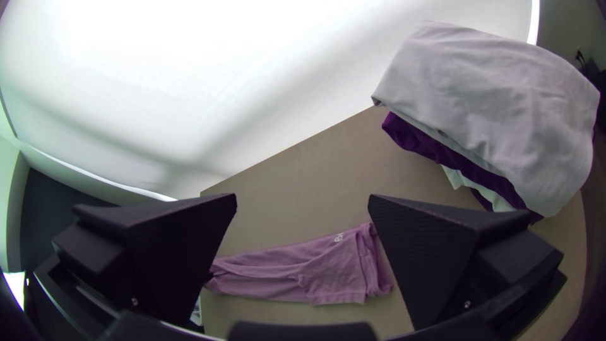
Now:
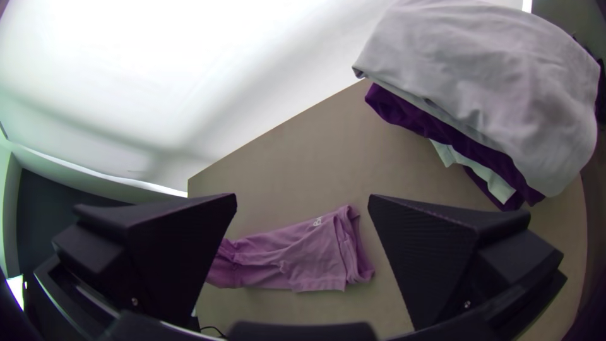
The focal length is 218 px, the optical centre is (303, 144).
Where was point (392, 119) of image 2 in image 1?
[406, 146]
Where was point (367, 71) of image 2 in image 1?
[386, 101]
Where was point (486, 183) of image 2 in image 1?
[491, 204]
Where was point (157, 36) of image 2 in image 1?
[178, 53]
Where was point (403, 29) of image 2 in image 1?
[420, 63]
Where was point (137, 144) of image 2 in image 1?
[151, 155]
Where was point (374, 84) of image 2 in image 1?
[391, 113]
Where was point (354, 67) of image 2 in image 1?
[373, 97]
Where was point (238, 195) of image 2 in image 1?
[253, 211]
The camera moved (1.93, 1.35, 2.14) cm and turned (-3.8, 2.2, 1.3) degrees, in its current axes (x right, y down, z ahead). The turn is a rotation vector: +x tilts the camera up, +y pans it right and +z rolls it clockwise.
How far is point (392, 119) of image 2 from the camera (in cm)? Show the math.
In image 1: (406, 146)
Lens distortion: too large to triangulate
Depth by eye ≈ 28.3 cm
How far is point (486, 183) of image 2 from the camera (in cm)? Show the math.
In image 1: (491, 204)
Lens distortion: too large to triangulate
Depth by eye ≈ 23.6 cm
